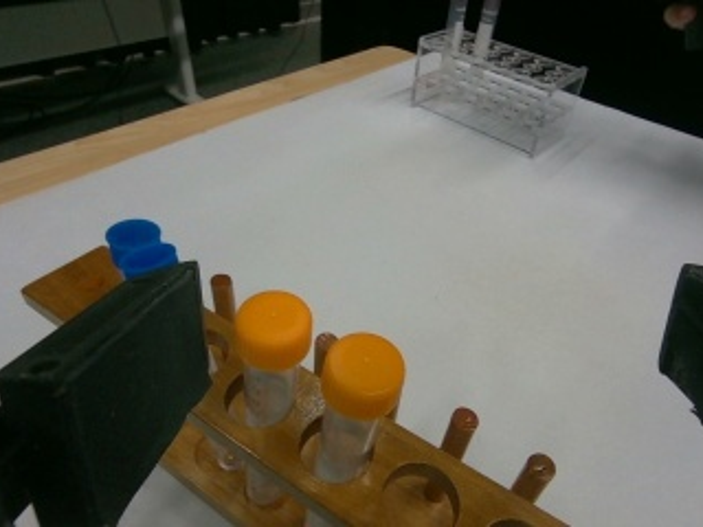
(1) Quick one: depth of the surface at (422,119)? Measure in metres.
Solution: roughly 0.512 metres
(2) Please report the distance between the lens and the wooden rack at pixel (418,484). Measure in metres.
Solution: roughly 0.157 metres
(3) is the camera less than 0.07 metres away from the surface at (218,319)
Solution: no
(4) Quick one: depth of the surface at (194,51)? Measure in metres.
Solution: roughly 2.280 metres
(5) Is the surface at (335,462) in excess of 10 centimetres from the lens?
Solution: yes
